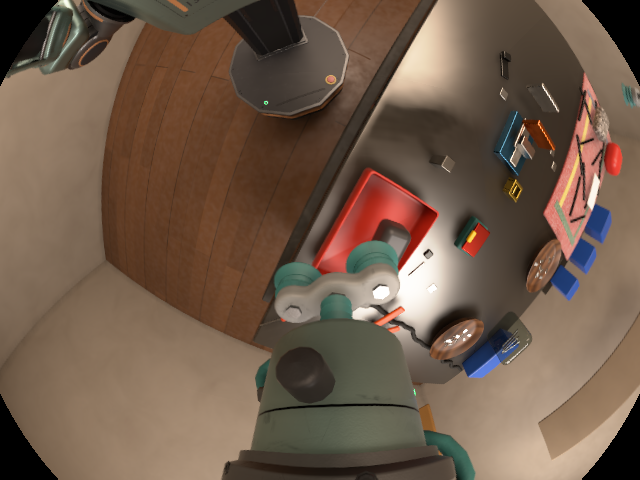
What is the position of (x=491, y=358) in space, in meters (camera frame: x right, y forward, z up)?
(0.715, 0.590, -0.494)

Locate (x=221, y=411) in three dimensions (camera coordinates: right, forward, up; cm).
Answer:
(-77.8, 117.7, -135.4)

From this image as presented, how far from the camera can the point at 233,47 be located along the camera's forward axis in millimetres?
841

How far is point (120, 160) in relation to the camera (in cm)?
112.4

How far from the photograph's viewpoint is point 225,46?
2.733ft

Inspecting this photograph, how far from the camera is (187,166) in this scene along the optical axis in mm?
1172

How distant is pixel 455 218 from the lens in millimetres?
445

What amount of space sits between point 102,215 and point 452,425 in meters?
4.362

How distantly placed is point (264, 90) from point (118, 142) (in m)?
1.429

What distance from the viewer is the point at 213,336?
5.734ft

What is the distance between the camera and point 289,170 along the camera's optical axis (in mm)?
1185

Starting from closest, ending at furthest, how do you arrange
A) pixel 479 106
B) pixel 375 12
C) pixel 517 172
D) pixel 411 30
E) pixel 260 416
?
pixel 260 416 < pixel 479 106 < pixel 517 172 < pixel 411 30 < pixel 375 12

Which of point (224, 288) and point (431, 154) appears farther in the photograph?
point (224, 288)

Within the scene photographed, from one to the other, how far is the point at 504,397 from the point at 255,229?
9.068 feet

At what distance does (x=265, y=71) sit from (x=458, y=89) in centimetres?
81.7

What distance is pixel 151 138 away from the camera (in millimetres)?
1073

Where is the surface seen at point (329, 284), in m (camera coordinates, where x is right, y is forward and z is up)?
(0.005, 0.105, -0.022)

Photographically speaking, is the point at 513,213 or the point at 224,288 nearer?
the point at 513,213

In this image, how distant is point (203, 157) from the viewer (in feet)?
3.772

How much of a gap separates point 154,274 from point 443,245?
2.200 meters

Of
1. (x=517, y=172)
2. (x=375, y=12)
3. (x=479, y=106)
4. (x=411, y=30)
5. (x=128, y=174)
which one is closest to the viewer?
(x=479, y=106)

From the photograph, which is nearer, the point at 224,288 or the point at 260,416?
the point at 260,416

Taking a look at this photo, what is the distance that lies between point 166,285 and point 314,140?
1.803m
